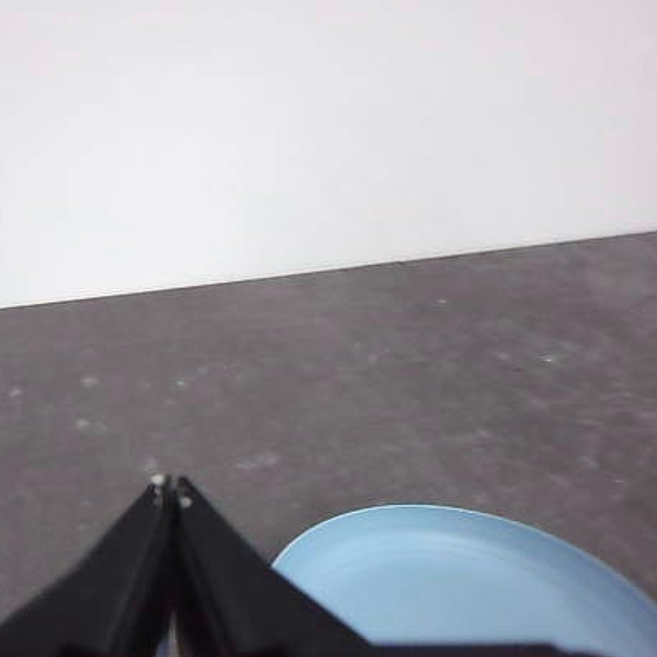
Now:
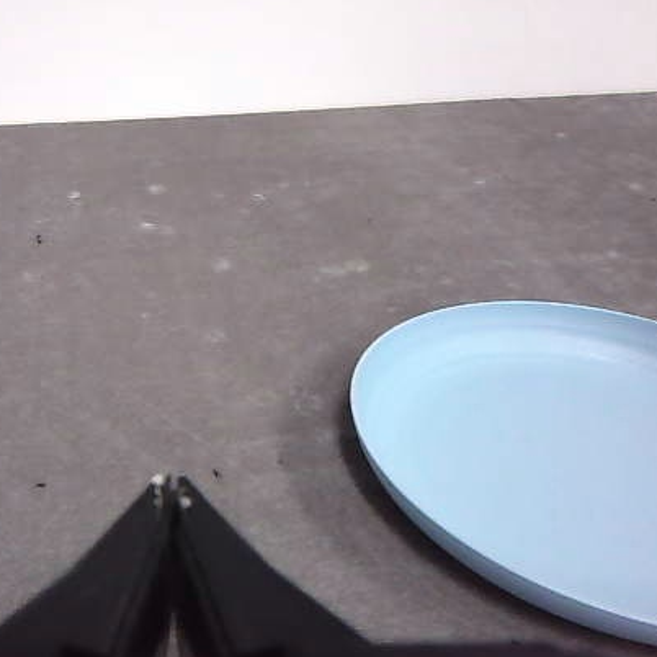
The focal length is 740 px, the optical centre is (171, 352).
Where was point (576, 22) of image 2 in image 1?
[448, 197]
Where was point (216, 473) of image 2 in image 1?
out of view
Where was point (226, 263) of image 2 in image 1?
[153, 463]
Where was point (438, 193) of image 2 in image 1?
[337, 373]
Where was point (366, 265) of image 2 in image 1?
[275, 457]
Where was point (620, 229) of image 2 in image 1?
[489, 404]
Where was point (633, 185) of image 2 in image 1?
[502, 354]
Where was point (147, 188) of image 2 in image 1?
[82, 381]
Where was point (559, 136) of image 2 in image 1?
[441, 303]
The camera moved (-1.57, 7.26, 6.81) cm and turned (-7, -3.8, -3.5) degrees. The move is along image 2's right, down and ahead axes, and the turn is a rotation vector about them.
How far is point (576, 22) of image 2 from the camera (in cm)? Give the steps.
In image 1: (448, 197)
Lens distortion: small
With the camera's turn undone = (448, 197) rotated by (7, 3.8, 3.5) degrees = (528, 114)
Parallax in y = 114 − 22 = 92 px
Pixels from centre = 114 − 352 = -238 px
Depth = (focal length × move down − pixels from centre × move ahead) / parallax = (740 × 7.26 − (-238) × 6.81) / 92 = (5372.4 − (-1620.78)) / 92 = 6993.18 / 92 = 76.0 cm
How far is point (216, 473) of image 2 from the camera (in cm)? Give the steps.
In image 1: out of view, so can't triangulate
Estimated depth ≈ 31.5 cm
